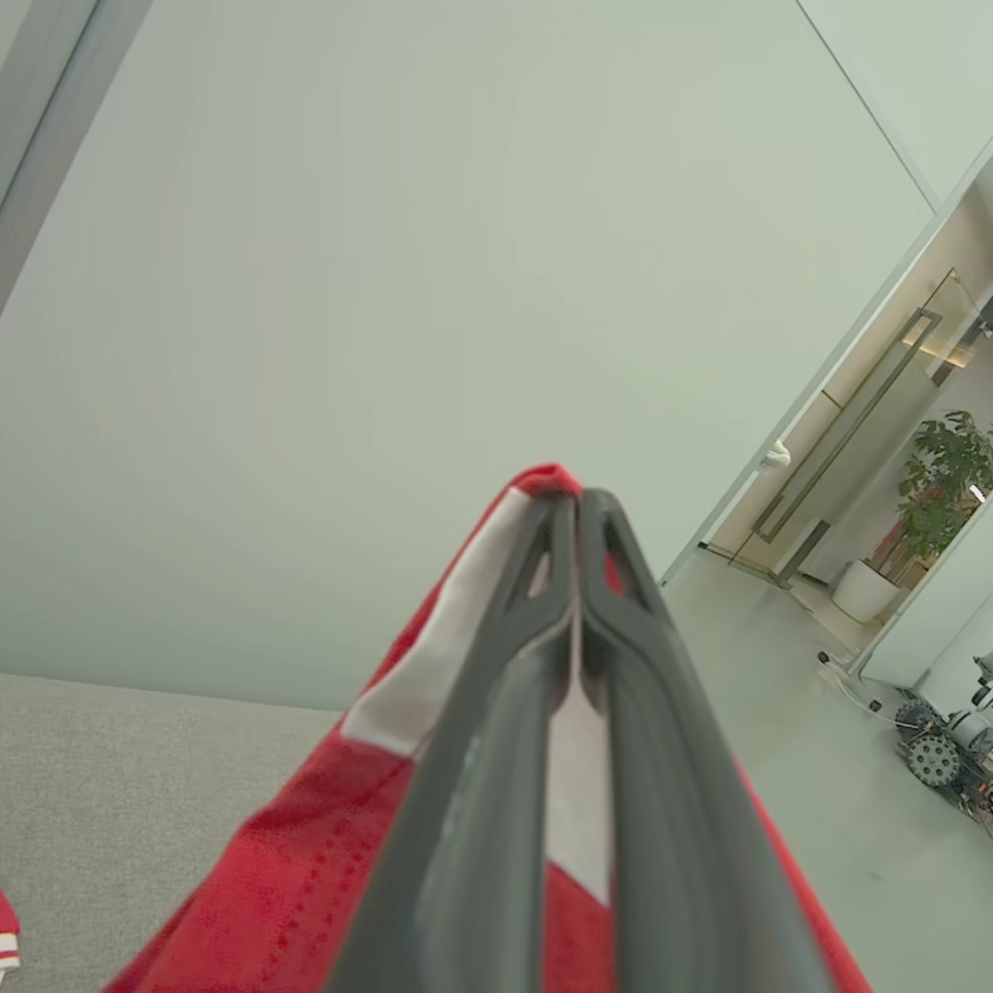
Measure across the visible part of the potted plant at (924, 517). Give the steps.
Real size ≈ 131.0 cm
Edges: (874, 617), (973, 421)
Size in pixels = √((973 − 874)² + (617 − 421)²) = 220 px
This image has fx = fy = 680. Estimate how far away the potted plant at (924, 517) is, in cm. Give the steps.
Depth = focal length × real size ÷ size in pixels = 680 × 131.0 ÷ 220 = 404.9 cm
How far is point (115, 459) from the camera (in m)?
0.656
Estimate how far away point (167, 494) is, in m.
0.695
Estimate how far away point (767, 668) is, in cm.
273.8
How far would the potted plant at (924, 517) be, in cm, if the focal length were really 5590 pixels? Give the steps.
Depth = focal length × real size ÷ size in pixels = 5590 × 131.0 ÷ 220 = 3328.6 cm
